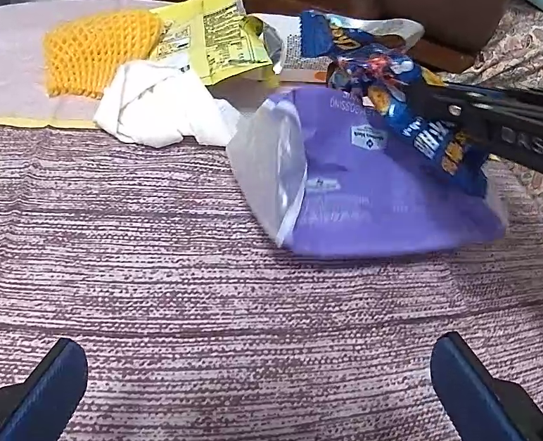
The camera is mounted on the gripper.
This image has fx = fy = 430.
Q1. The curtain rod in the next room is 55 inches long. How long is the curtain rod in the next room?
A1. The curtain rod is 55 inches long.

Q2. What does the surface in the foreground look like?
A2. Streaky brown and whitish striped cloth

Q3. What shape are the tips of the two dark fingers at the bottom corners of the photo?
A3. Rounded

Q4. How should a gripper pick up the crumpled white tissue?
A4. Pinch it gently by a raised fold so that it doesn't tear.

Q5. Can you tell if the spot near (47, 280) is more than 10 inches away from the camera?
A5. no

